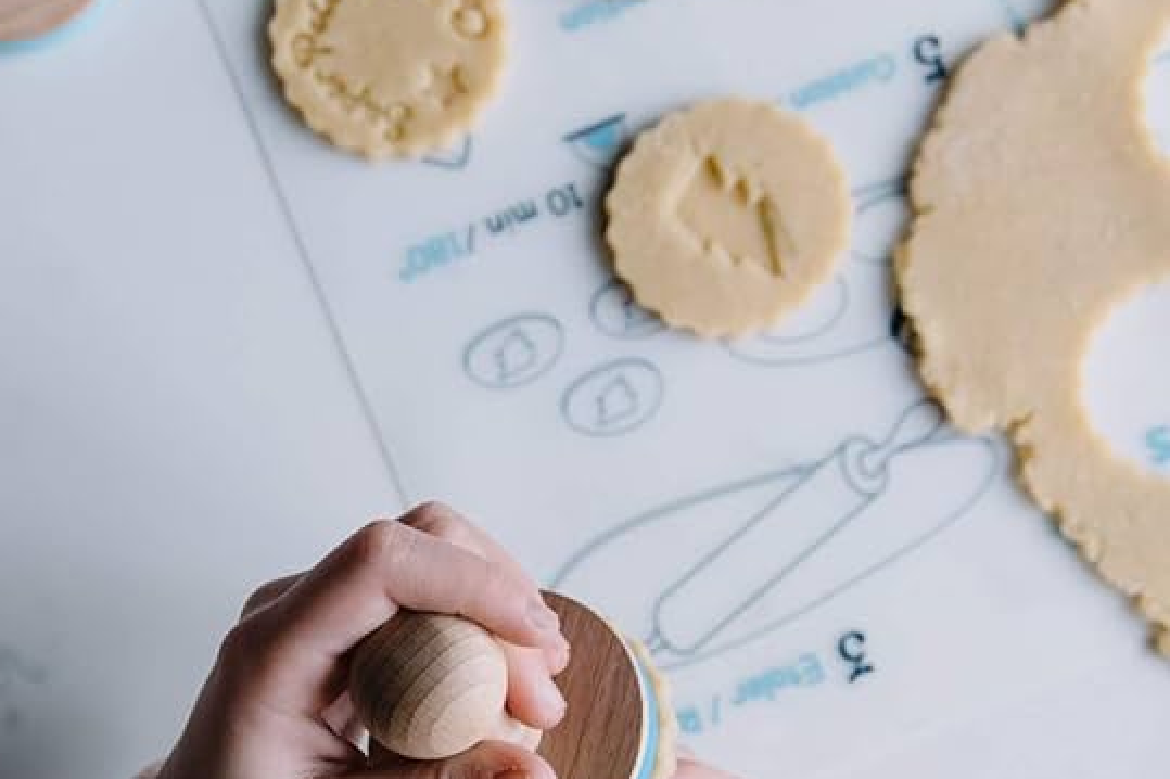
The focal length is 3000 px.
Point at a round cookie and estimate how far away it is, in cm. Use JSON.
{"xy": [728, 215], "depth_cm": 79.6}
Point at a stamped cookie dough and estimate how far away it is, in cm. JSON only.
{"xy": [389, 37], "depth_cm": 80.1}
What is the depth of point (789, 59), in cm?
80.3
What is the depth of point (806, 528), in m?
0.790
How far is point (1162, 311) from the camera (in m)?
0.798
